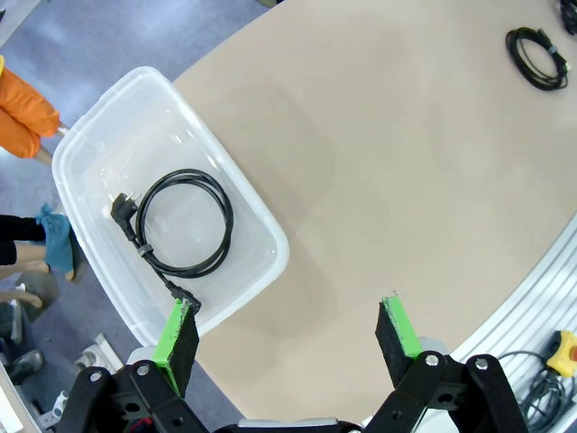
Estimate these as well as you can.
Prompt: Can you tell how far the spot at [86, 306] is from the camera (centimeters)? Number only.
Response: 143.2

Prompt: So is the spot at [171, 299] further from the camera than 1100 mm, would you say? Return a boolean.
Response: false

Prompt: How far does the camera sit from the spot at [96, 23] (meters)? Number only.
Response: 1.629

